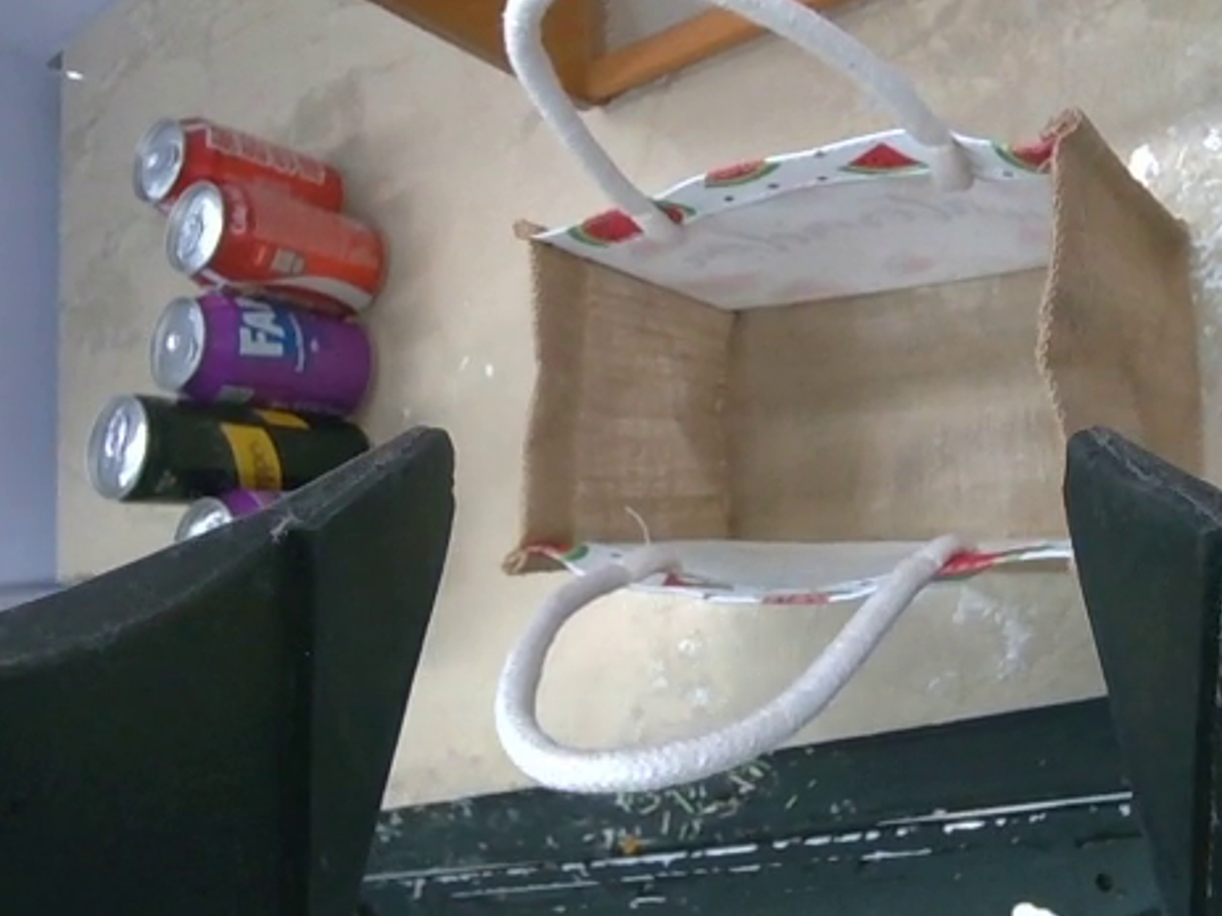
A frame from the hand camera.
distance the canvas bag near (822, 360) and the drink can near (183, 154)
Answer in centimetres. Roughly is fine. 40
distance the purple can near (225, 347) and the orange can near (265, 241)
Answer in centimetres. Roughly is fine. 7
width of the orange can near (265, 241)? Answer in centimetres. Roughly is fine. 6
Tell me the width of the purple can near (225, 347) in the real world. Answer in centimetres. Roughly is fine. 6
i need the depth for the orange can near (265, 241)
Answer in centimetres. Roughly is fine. 59
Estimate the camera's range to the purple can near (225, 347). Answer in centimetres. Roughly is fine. 57
